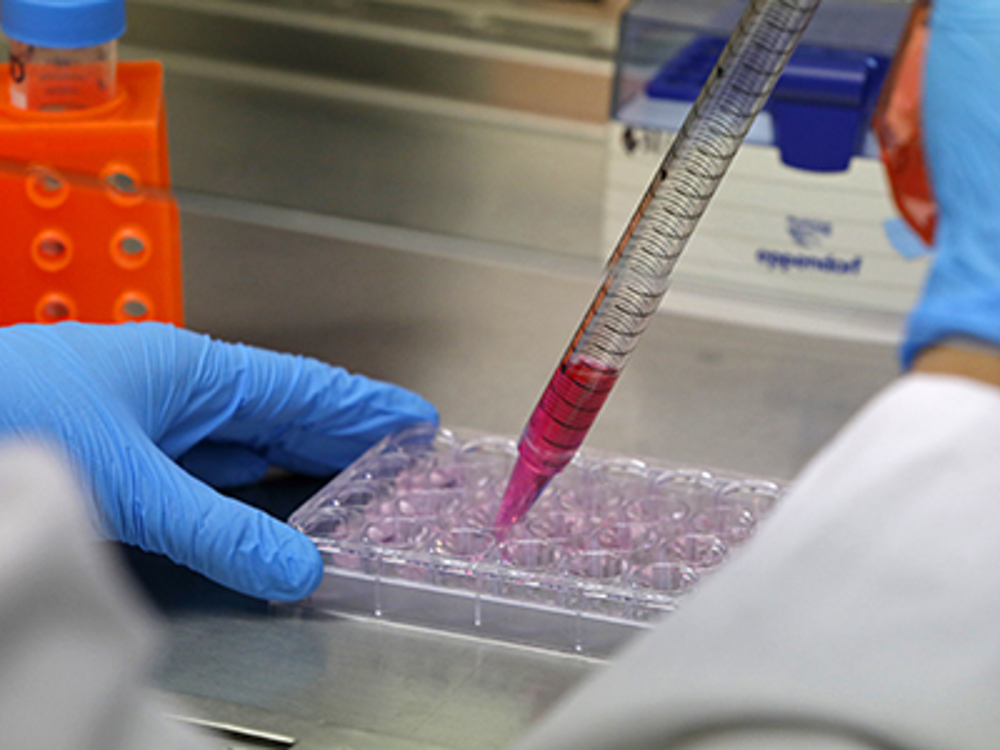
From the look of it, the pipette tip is 45.5 cm from the camera.
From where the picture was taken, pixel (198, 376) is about 48.1 cm away.
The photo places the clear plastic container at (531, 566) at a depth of 43.4 cm.
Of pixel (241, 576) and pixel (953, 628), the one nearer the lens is pixel (953, 628).
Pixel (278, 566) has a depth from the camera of 42.9 cm.
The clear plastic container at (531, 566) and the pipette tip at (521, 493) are 2.6 cm apart.
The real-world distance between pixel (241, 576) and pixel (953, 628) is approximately 19.1 cm.
